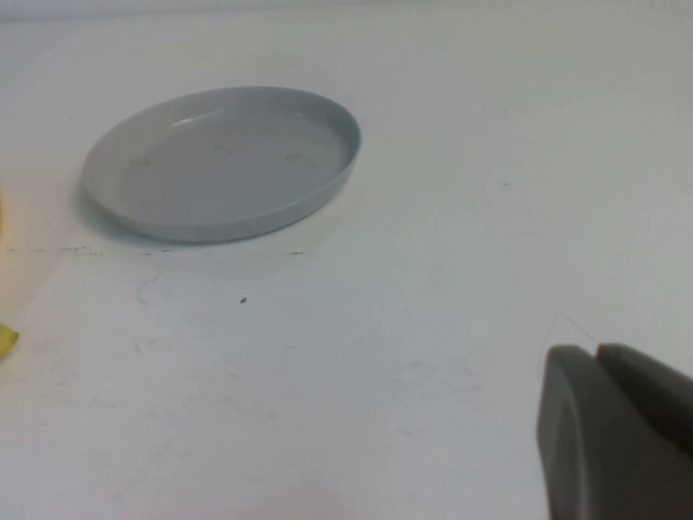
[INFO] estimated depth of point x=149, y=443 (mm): 277
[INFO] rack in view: NO.
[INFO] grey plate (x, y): x=221, y=164
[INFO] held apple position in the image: No held apple visible.
